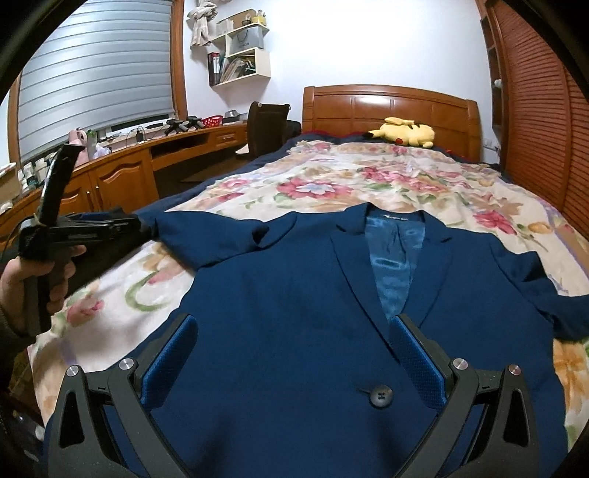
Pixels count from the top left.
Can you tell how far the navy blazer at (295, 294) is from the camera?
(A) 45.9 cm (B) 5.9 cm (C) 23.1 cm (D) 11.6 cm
(C) 23.1 cm
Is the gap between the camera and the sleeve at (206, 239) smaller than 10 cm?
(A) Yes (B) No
(B) No
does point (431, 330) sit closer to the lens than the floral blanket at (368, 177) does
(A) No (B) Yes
(B) Yes
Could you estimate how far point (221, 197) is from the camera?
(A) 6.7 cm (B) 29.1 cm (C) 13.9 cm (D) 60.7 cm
(D) 60.7 cm
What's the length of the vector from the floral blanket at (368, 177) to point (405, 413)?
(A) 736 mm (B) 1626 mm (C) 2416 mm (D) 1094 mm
(A) 736 mm
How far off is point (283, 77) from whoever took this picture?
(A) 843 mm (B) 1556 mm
(B) 1556 mm
